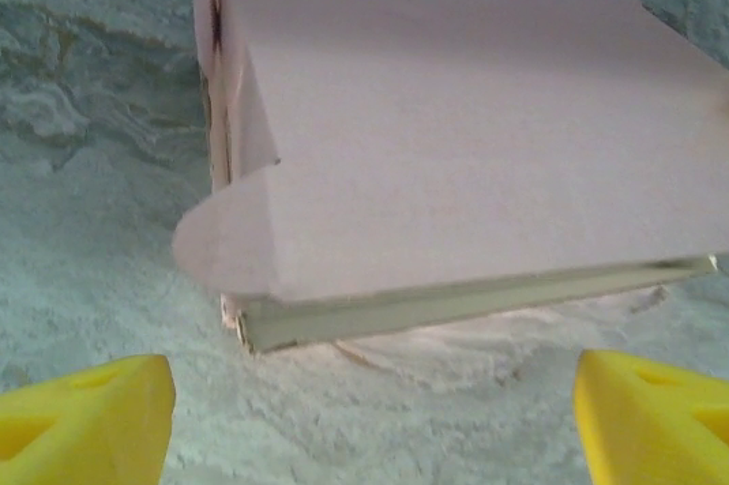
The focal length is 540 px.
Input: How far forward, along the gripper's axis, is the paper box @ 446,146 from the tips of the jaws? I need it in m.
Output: Approx. 0.052 m.
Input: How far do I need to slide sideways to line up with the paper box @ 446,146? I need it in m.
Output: Right by 0.018 m.
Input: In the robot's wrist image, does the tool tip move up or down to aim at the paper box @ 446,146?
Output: Up.
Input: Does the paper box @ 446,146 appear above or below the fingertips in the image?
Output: Above.
